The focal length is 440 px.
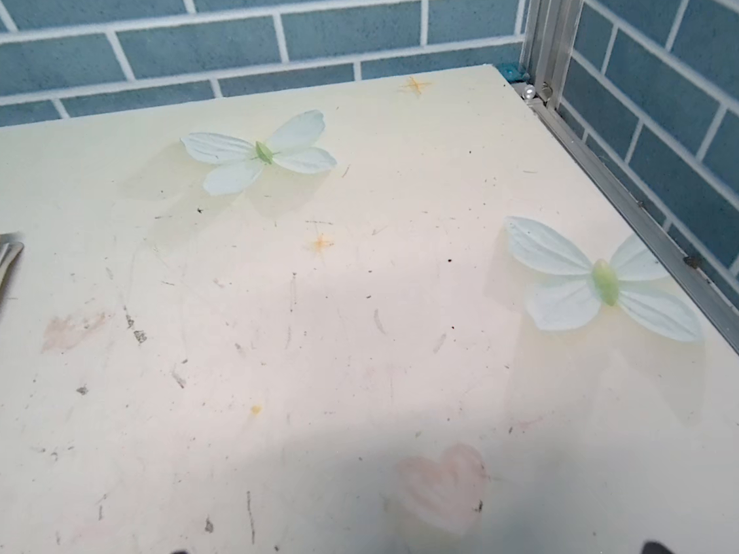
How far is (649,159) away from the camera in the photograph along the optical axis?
337 millimetres

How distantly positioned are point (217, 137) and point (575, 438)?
30.8 centimetres

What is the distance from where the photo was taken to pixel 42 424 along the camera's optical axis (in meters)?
0.199

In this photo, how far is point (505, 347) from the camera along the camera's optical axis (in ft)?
0.679

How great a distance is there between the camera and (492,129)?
0.336 meters

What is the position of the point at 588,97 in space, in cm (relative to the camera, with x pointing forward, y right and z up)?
(39.5, 19.9, 15.0)

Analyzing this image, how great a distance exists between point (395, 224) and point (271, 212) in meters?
0.079

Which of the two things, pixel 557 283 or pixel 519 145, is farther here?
pixel 519 145

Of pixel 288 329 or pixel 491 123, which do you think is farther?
pixel 491 123

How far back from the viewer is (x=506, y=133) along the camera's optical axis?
33.2cm

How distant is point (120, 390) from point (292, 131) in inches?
8.47

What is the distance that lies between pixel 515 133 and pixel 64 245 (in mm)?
306

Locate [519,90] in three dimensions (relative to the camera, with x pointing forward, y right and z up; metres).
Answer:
(0.411, 0.141, 0.160)

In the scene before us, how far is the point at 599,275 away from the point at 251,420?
7.53 inches

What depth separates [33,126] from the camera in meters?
0.375

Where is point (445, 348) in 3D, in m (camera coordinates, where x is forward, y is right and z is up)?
(0.209, 0.038, -0.033)

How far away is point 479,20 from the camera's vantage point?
40.3 centimetres

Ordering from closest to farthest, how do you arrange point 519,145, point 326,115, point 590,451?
1. point 590,451
2. point 519,145
3. point 326,115

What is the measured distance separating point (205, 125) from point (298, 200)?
0.123 m

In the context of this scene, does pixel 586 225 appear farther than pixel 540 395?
Yes

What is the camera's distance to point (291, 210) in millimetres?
287

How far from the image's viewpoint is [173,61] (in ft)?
1.285

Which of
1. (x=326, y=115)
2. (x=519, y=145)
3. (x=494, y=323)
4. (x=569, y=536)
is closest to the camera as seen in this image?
(x=569, y=536)
